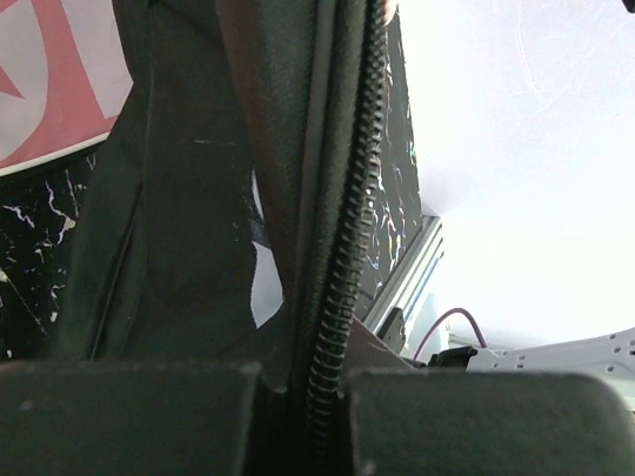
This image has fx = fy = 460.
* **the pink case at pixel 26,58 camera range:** 189 millimeters.
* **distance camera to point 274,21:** 69 millimeters.
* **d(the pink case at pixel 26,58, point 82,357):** 140 millimeters.
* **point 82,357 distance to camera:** 226 millimeters.
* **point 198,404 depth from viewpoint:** 32 millimeters.
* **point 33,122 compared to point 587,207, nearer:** Point 33,122.
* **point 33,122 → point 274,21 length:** 177 millimeters.
